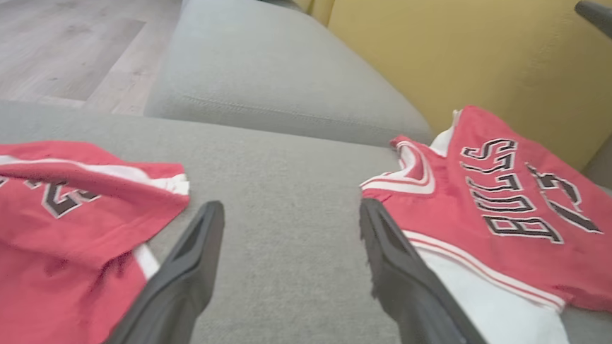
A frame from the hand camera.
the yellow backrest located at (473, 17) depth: 71.9 cm.
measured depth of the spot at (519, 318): 23.8 cm.
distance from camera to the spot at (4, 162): 23.0 cm.
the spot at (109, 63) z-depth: 139.6 cm.
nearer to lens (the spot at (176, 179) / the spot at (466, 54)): The spot at (176, 179).
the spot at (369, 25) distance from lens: 116.6 cm.
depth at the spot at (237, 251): 23.6 cm.
